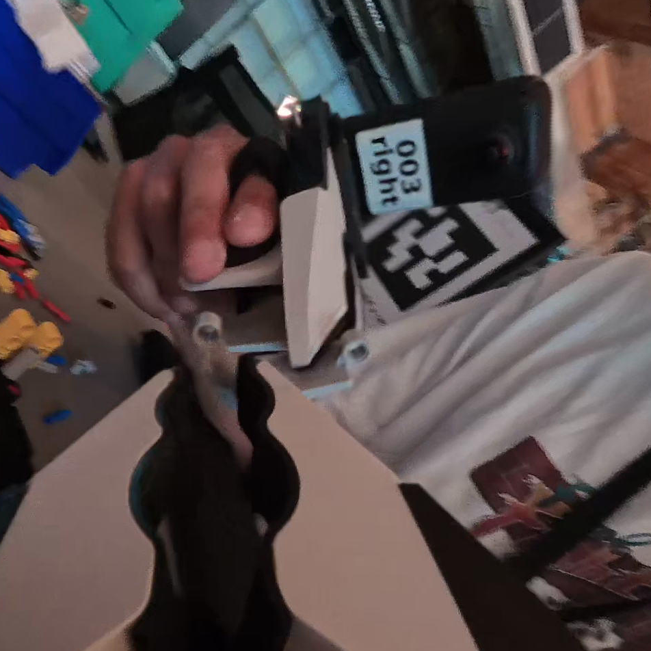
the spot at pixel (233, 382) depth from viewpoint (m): 0.15
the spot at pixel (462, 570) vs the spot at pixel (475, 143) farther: spot at pixel (475, 143)
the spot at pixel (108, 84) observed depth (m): 1.34
